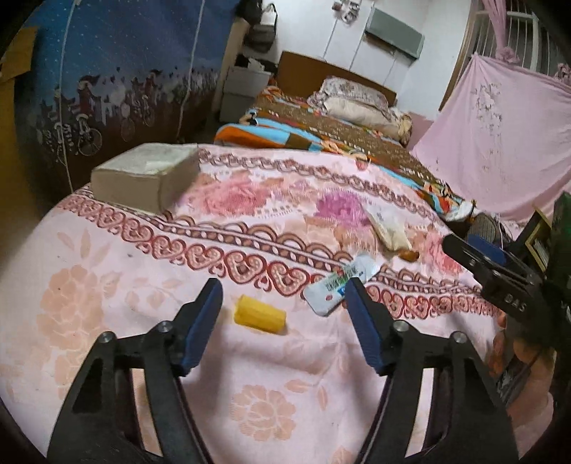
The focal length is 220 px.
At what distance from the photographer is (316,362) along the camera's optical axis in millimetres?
112

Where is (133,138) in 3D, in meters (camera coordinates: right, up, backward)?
(-0.580, 0.348, -0.664)

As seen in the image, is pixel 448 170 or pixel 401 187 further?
pixel 448 170

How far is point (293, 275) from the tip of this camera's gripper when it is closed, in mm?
28

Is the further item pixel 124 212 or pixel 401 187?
pixel 401 187

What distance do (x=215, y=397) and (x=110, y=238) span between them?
13.8 cm

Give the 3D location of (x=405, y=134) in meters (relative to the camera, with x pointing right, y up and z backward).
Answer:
(1.252, 0.949, -1.823)

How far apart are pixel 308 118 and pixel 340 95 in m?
0.79

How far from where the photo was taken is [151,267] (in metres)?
0.13

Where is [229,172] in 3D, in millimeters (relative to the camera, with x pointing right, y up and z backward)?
(-67, 71, -272)

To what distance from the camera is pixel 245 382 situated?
0.318 feet

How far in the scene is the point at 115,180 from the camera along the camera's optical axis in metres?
0.16

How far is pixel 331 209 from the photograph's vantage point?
0.803 feet

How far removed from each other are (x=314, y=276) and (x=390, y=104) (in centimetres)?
276.3

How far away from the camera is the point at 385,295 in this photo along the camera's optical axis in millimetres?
165

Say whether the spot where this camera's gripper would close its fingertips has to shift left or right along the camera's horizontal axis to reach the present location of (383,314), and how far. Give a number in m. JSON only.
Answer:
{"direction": "right", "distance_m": 0.044}

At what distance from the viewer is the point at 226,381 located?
0.309ft

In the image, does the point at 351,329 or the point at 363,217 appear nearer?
the point at 351,329

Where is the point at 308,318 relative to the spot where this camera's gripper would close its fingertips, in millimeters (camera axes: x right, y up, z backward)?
(18, -24, -3)

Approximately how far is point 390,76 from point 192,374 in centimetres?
297.7

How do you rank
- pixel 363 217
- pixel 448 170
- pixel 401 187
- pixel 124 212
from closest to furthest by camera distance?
1. pixel 124 212
2. pixel 363 217
3. pixel 401 187
4. pixel 448 170

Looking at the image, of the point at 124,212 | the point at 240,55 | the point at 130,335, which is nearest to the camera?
the point at 130,335

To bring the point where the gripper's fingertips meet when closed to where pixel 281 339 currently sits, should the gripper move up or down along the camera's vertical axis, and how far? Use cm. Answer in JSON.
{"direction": "down", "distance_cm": 3.2}

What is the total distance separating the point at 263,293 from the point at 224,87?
7.198ft

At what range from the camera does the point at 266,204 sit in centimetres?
21.9

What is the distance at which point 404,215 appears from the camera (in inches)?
10.83

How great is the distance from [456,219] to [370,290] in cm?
87.2
